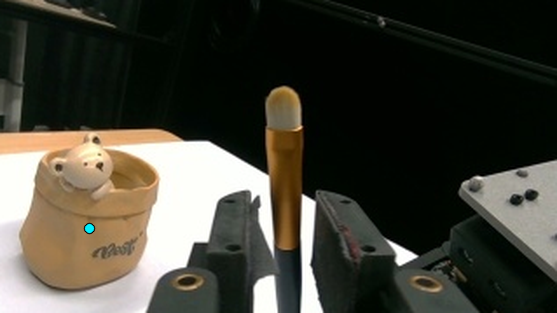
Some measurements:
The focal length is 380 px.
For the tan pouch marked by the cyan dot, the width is 76 millimetres.
